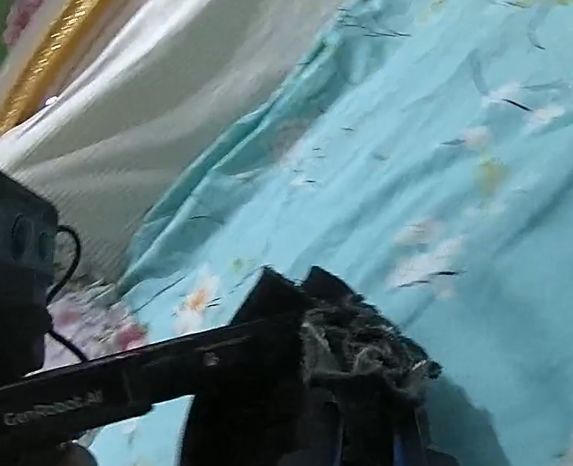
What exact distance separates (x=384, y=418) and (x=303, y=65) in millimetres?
577

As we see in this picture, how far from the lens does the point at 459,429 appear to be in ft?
0.436

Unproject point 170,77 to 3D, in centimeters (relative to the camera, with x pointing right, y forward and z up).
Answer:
(-18.0, 64.6, 23.7)

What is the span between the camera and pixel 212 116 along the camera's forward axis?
25.87 inches

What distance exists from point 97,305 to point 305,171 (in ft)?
1.414

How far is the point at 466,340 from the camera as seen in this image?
0.157 meters

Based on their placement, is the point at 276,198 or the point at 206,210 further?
the point at 206,210

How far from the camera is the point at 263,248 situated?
43.0cm

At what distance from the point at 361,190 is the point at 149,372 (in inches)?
9.18

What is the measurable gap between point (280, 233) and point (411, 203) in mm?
170

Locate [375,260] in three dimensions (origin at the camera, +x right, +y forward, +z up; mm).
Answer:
(51, 254, -15)

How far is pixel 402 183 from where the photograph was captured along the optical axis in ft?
0.938

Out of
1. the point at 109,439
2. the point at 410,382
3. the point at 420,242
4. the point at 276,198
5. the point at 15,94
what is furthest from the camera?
the point at 15,94

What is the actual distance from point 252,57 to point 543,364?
2.034 feet

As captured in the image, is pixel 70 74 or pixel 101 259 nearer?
pixel 101 259

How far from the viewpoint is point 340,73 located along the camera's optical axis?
21.94 inches

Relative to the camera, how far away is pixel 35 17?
74.2 cm

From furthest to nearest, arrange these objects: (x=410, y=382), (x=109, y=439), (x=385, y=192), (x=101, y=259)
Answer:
1. (x=101, y=259)
2. (x=109, y=439)
3. (x=385, y=192)
4. (x=410, y=382)

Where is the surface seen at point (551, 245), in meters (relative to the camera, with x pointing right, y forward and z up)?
(0.097, 0.147, -0.002)

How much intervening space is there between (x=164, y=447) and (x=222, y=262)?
9.18 inches

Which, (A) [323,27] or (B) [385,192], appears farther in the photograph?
(A) [323,27]

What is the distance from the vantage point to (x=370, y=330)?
0.127 metres

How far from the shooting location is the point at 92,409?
0.117 m
